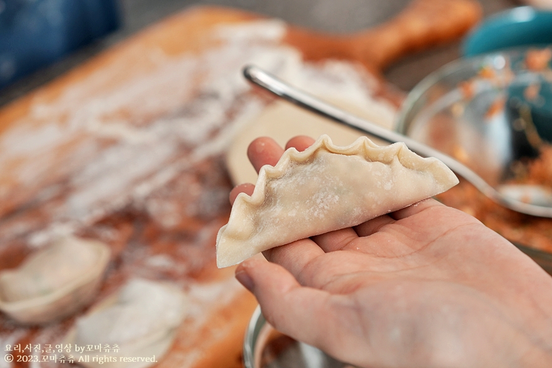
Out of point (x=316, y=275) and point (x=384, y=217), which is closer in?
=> point (x=316, y=275)
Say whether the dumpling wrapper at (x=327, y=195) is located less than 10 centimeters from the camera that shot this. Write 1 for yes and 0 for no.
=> 0
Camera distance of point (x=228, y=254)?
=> 24.9 centimeters
